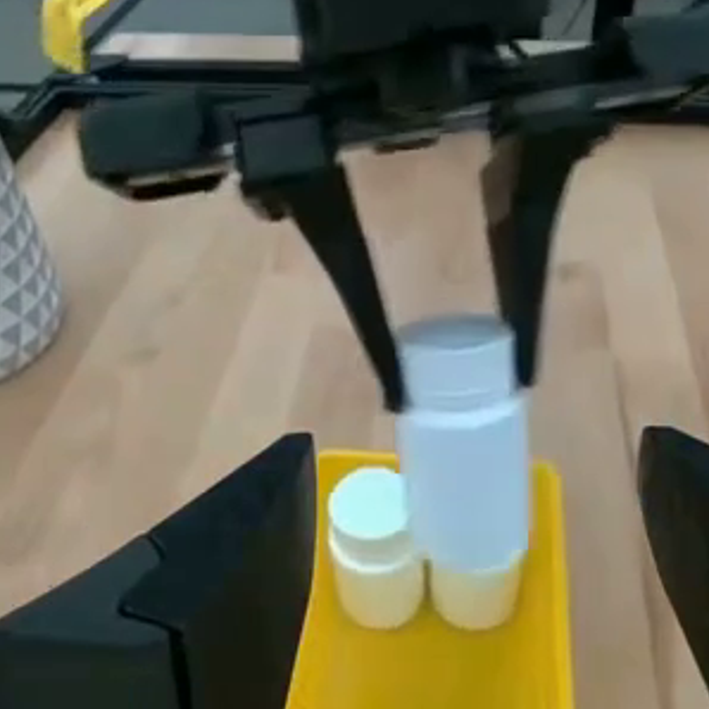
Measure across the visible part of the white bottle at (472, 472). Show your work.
True span ≈ 3.7 cm
Edges: (405, 477), (528, 468)
Span in pixels = √((528 - 405)² + (477 - 468)²) = 123 px
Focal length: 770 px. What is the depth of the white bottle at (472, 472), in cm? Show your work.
Distance from the camera = focal length × true span / span in pixels = 770 × 3.7 / 123 = 23.2 cm
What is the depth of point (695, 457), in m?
0.093
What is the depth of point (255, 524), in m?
0.077
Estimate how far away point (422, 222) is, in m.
0.585
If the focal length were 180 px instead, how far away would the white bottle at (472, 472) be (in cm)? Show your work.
Distance from the camera = focal length × true span / span in pixels = 180 × 3.7 / 123 = 5.4 cm
